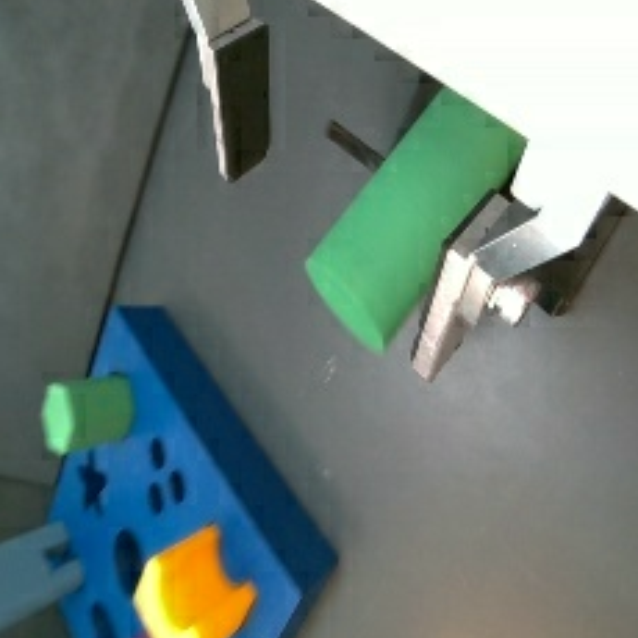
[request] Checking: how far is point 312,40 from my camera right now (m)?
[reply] 0.308
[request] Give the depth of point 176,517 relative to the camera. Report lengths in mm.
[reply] 312
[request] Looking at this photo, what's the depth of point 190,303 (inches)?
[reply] 14.7
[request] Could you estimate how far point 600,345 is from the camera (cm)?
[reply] 22.2
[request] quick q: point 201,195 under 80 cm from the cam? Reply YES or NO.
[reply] YES.
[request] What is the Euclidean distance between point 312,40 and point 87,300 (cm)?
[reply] 28.9
